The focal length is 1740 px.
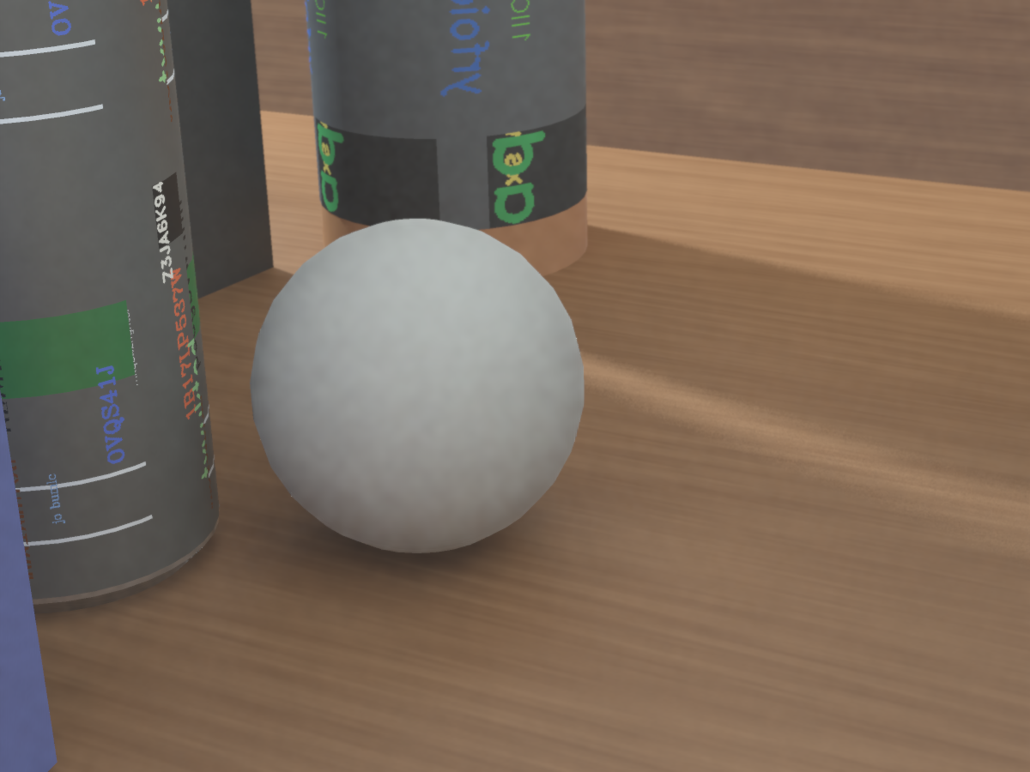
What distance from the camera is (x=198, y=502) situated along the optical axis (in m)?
0.29

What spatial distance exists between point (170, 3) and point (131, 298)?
0.15 m

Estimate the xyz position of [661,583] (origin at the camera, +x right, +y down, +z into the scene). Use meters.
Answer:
(0.024, 0.033, 0.290)

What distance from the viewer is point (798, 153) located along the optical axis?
691 mm

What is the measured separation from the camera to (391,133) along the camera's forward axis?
1.367 feet

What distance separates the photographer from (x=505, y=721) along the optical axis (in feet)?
0.83

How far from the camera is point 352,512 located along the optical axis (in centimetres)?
28.1

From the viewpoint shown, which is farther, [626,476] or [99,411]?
[626,476]

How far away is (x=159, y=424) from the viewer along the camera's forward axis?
28.2 cm

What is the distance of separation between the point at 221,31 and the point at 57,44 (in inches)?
6.67

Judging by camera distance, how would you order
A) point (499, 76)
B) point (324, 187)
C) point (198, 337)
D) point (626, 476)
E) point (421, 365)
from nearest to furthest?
point (421, 365) → point (198, 337) → point (626, 476) → point (499, 76) → point (324, 187)

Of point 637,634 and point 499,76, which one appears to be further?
point 499,76

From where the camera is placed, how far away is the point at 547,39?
1.365ft

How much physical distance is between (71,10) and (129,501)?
79 millimetres

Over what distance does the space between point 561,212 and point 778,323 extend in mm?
67

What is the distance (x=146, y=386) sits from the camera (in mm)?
278

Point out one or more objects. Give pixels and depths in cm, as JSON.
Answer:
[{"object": "ball", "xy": [417, 386], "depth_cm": 27.0}]

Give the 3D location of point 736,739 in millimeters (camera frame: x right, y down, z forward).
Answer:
(31, 50, 248)
